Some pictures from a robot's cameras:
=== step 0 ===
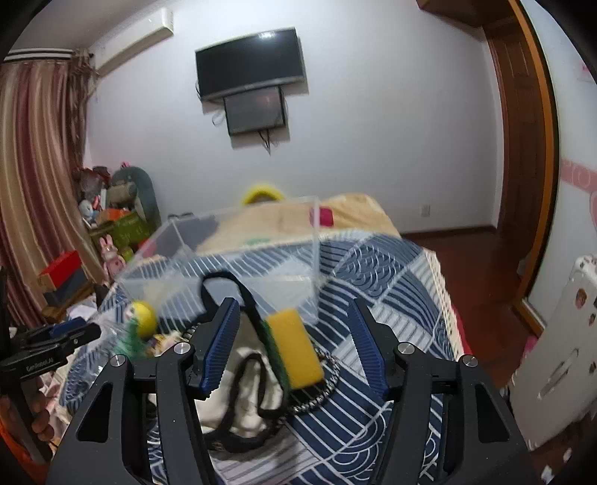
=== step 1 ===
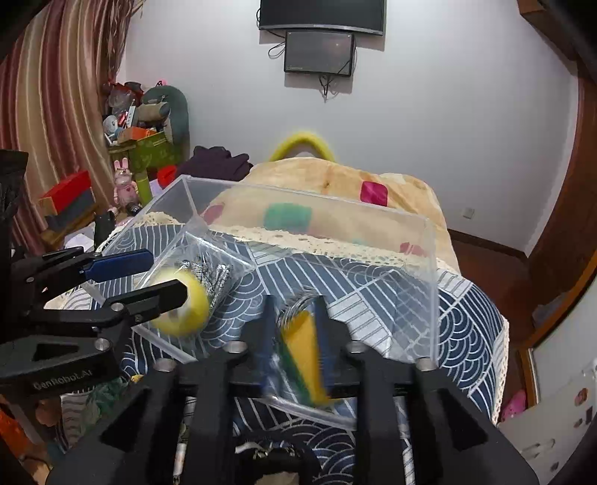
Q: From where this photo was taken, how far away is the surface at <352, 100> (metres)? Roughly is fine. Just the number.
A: 1.2
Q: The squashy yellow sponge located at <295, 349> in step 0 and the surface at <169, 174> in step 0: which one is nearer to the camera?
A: squashy yellow sponge located at <295, 349> in step 0
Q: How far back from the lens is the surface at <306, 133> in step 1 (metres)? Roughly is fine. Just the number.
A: 1.4
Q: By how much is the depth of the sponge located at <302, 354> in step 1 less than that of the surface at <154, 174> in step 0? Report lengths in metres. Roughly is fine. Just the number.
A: 1.5
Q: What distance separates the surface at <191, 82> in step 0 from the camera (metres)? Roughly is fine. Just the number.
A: 1.3
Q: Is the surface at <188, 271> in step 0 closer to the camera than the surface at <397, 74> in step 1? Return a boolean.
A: True
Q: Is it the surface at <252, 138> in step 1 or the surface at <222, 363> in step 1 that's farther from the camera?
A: surface at <252, 138> in step 1
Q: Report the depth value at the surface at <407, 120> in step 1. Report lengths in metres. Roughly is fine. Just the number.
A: 1.1
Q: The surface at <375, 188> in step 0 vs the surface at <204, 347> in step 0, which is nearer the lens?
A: surface at <204, 347> in step 0
